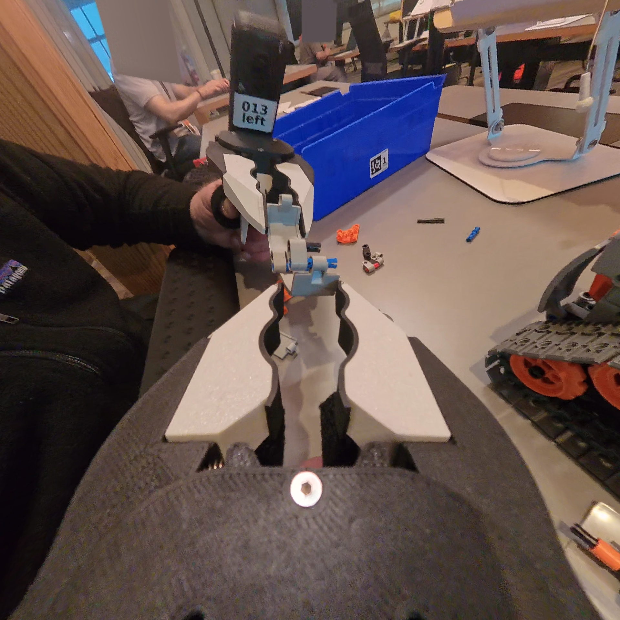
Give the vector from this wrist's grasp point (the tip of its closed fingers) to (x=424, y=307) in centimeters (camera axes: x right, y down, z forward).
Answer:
(10.7, 1.3, 9.1)

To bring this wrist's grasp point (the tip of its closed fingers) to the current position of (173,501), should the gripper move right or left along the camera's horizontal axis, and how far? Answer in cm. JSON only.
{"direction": "left", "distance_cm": 2.6}

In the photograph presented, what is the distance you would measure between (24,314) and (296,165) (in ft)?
0.876

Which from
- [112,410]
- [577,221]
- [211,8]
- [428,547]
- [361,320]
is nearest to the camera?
[428,547]

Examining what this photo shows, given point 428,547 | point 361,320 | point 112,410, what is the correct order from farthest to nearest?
point 112,410 → point 361,320 → point 428,547

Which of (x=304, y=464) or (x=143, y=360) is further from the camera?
(x=143, y=360)

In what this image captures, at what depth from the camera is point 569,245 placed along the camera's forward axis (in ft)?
0.816

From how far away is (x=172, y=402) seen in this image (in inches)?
2.74

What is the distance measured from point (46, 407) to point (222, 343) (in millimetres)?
197

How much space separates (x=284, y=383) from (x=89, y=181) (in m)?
0.382

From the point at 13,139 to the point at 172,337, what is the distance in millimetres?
582

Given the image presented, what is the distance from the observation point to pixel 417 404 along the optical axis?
0.070 m

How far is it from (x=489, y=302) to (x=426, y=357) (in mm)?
188

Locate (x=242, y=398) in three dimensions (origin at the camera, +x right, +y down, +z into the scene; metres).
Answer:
(-0.018, 0.024, 0.071)

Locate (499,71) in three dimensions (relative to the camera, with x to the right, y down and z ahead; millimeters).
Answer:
(1460, -1835, 2001)

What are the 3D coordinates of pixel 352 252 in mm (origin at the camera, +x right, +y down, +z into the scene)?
(53, -72, 326)

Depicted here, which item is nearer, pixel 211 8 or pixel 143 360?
pixel 143 360

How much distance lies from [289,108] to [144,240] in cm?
112.9

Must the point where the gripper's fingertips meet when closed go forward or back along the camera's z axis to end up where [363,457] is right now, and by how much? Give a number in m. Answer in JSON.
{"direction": "back", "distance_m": 0.094}

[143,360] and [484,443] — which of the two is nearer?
[484,443]

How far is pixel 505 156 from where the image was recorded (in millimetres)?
364

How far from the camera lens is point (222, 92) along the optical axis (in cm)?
183.8

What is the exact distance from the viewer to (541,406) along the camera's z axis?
16.5cm

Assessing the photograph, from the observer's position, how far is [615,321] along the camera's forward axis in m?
0.132

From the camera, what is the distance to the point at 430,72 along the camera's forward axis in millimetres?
889

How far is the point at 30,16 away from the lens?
486mm

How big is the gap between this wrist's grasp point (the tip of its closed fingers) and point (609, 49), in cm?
37.4
